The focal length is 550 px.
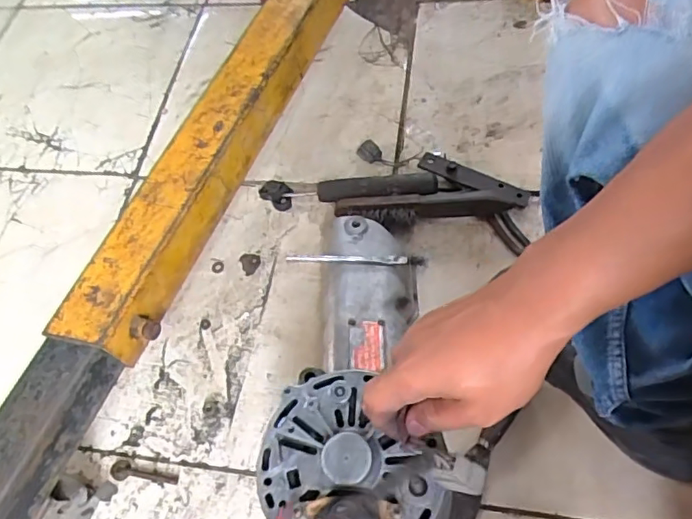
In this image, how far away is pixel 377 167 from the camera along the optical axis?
2.554 ft

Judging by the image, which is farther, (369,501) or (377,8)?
(377,8)

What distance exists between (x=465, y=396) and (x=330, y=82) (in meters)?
0.68

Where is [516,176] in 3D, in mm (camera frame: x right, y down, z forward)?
(230, -112, 736)

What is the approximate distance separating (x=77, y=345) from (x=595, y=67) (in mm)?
496

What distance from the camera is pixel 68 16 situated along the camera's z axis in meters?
0.99

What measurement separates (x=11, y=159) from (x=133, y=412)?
0.47m

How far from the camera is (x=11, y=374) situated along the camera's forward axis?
0.69 meters

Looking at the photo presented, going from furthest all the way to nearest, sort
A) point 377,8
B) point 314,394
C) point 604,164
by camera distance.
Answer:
point 377,8 → point 314,394 → point 604,164

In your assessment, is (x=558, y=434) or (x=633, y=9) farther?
(x=558, y=434)

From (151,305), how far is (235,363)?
0.464 ft

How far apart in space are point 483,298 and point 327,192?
0.48 metres

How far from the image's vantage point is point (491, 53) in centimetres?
84.2

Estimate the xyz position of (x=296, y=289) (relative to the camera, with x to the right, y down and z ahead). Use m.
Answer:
(-0.065, 0.040, 0.716)

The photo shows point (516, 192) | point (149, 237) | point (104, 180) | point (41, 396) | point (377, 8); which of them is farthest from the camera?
point (377, 8)

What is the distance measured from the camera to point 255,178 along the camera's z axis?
2.649ft

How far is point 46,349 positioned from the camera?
0.53 m

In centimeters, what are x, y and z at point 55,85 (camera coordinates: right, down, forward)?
(-48.4, -29.1, 91.1)

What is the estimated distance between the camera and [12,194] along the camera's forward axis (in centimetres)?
81.7

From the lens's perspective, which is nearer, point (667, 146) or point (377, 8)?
point (667, 146)

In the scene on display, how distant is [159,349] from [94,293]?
159mm

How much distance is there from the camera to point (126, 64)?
918 mm

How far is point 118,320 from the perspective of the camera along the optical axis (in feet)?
1.76
